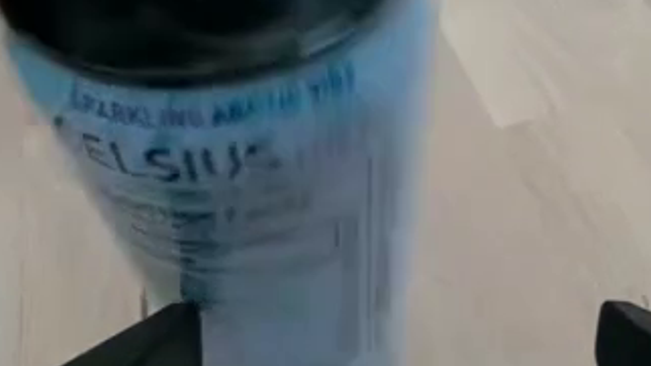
**need to line up on the pale slim canned beverage located at (217, 9), how much each way
A. left by 3.0 cm, down by 5.2 cm B. left by 3.0 cm, up by 5.2 cm C. right by 3.0 cm, down by 5.2 cm D. right by 3.0 cm, up by 5.2 cm**
B

**how much further does the gripper need to advance to be level with the pale slim canned beverage located at (217, 9)**
1.5 cm

